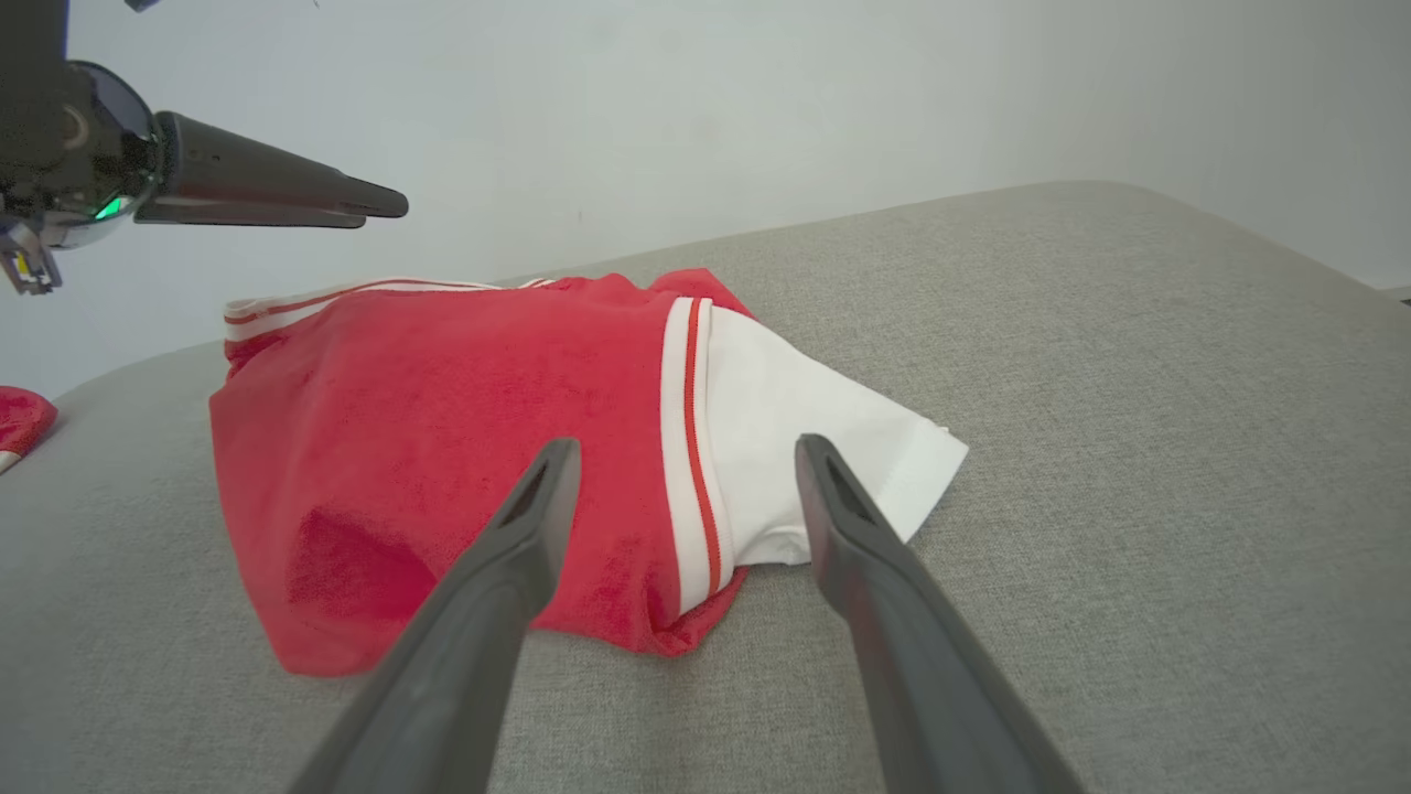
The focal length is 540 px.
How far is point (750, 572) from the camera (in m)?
0.188
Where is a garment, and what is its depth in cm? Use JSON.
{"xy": [438, 417], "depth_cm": 18.9}
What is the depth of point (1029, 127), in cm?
57.1
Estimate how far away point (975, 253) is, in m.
0.333
